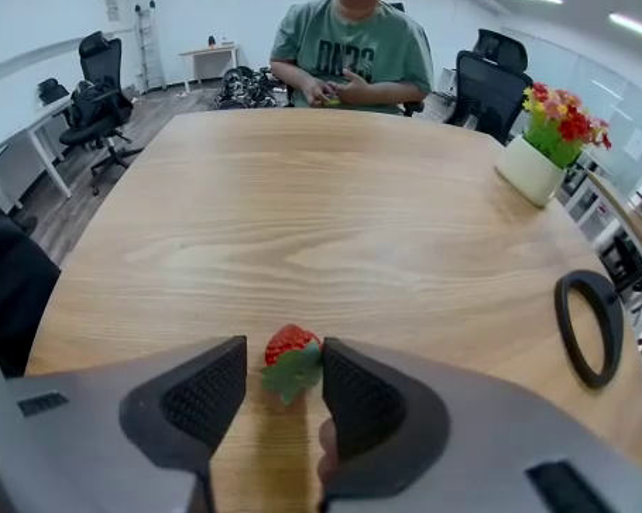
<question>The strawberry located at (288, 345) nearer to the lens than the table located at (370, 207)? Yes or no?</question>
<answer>Yes.</answer>
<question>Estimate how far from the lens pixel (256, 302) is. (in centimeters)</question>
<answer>14.5 cm or so.</answer>
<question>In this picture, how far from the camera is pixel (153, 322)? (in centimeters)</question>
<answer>It's 12.1 cm away.</answer>
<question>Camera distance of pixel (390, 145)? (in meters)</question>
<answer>Maybe 0.312 m.</answer>
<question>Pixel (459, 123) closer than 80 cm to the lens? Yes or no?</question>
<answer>No.</answer>
